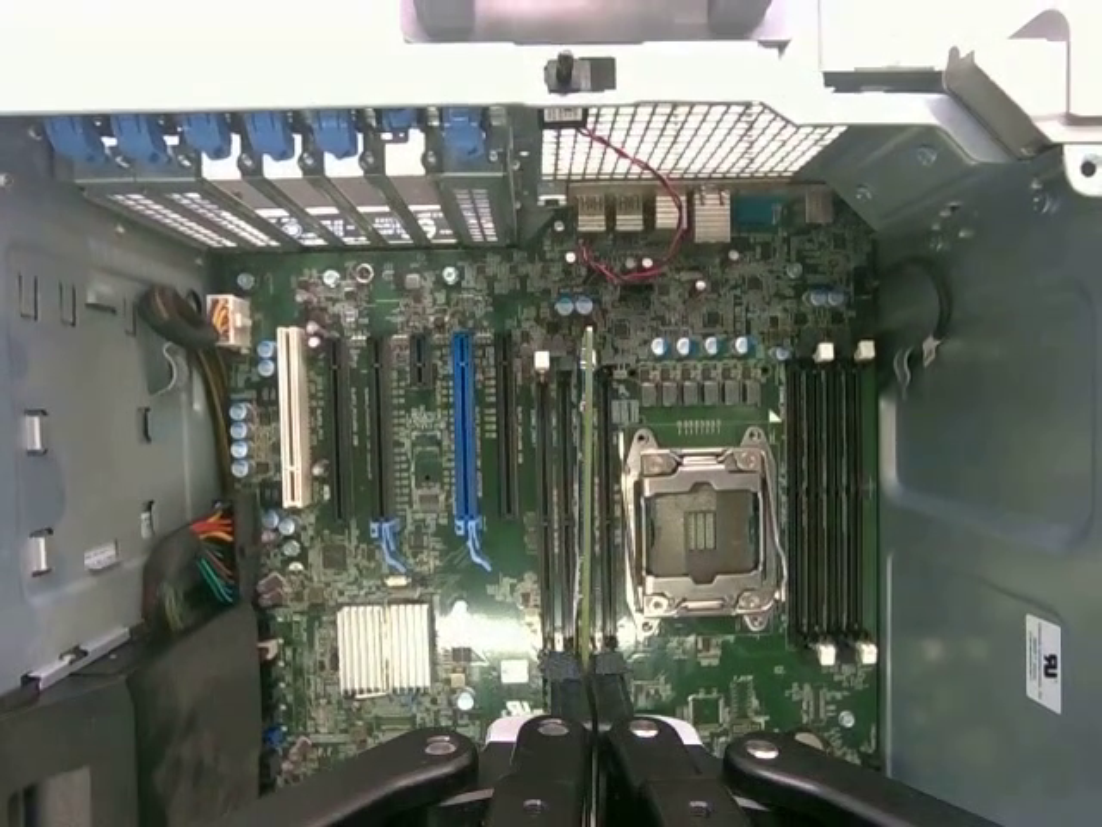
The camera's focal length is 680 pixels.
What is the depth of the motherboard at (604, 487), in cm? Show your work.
Actual span: about 30.3 cm
Opposite edges: (263, 499), (874, 478)
Apparent span = sqrt((874 - 263)^2 + (499 - 478)^2) = 611 px
Depth = focal length * actual span / apparent span = 680 * 30.3 / 611 = 33.7 cm
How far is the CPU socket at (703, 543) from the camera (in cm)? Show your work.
Actual span: about 8.3 cm
Opposite edges: (702, 449), (704, 616)
Apparent span = sqrt((704 - 702)^2 + (616 - 449)^2) = 167 px
Depth = focal length * actual span / apparent span = 680 * 8.3 / 167 = 33.8 cm
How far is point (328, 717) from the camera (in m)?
0.34
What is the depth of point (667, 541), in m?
0.34
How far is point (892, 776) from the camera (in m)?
0.34
